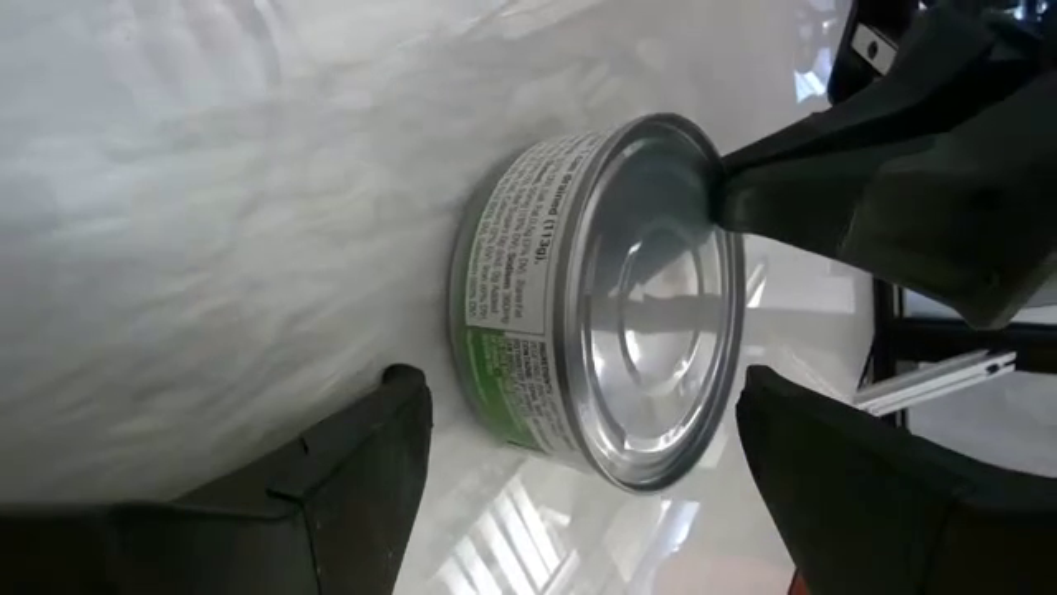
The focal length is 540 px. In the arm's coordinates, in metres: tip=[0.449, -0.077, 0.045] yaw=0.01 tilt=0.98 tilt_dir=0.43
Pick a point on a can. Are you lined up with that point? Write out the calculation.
Can: pixel (601, 323)
Spot straight below the gripper: (582, 396)
Gap right in the image: about -0.001 m
Gap up in the image: about 0.015 m
Image right, in the arm's axes = (cos(yaw), sin(yaw)) = (cos(0.01), sin(0.01)) = (1.000, 0.010)
Image up, in the arm's axes = (-sin(yaw), cos(yaw)) = (-0.010, 1.000)
Move = gap right * image right + gap up * image up = -0.001 * (1.000, 0.010) + 0.015 * (-0.010, 1.000) = (-0.001, 0.015) m
Goal = tip + move = (0.449, -0.077) + (-0.001, 0.015) = (0.448, -0.062) m
Length of the move = sqrt((-0.001)^2 + 0.015^2) = 0.015 m
Lined up (within 0.02 m)? 0.015 < 0.02, so yes
